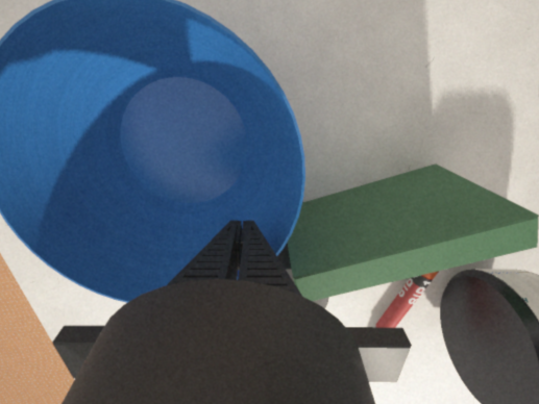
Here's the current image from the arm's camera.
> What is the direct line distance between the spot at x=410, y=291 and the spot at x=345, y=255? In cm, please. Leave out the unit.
11
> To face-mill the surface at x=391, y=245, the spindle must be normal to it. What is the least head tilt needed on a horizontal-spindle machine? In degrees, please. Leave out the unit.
0
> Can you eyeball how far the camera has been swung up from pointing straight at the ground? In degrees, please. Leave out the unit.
24
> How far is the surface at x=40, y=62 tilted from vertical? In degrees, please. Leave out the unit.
13
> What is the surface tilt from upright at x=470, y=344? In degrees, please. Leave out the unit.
0
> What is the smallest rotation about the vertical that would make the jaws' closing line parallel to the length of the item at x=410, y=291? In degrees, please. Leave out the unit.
68
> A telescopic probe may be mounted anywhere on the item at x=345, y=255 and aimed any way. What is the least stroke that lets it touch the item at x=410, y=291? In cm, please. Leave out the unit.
5
